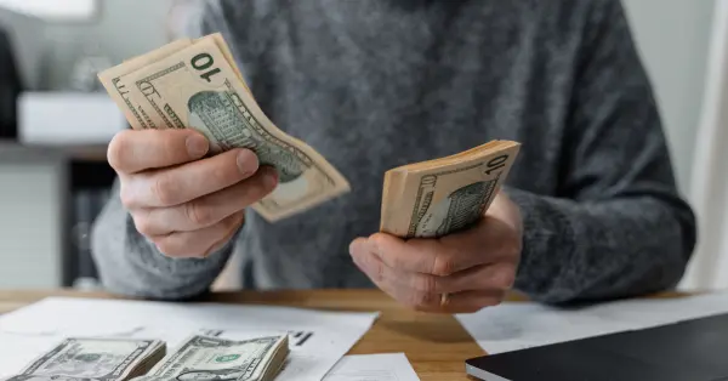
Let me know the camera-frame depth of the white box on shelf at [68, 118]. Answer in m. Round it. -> About 2.74 metres.
